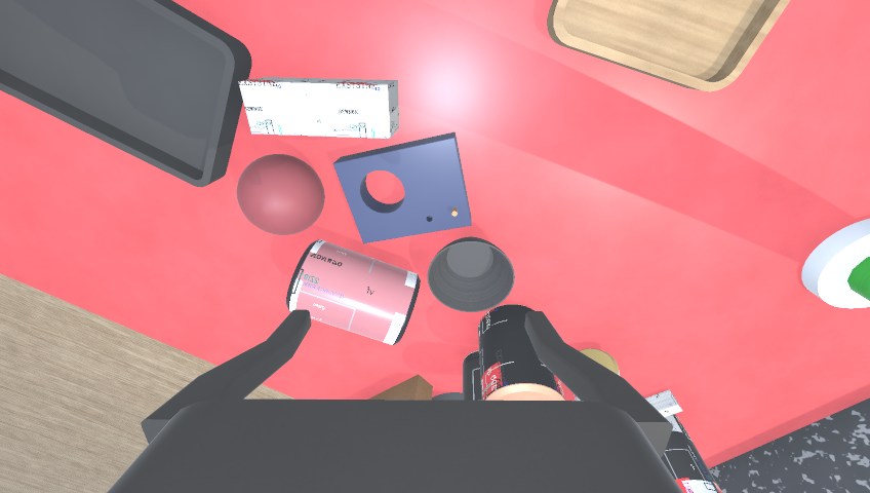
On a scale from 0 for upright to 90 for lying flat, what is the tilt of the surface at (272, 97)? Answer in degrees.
90
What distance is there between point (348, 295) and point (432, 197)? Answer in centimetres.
11
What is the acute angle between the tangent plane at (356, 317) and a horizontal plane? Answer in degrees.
6
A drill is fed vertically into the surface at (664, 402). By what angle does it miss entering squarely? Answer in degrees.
90
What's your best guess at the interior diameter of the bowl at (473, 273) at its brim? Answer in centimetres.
8
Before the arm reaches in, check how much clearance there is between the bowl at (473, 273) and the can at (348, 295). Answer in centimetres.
1
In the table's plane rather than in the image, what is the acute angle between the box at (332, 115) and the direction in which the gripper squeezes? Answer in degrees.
1
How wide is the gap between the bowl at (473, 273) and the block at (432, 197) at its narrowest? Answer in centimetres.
1
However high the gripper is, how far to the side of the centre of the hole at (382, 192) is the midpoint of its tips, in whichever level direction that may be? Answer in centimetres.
5
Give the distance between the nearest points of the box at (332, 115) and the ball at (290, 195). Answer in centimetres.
2
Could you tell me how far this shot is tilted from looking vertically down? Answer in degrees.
31
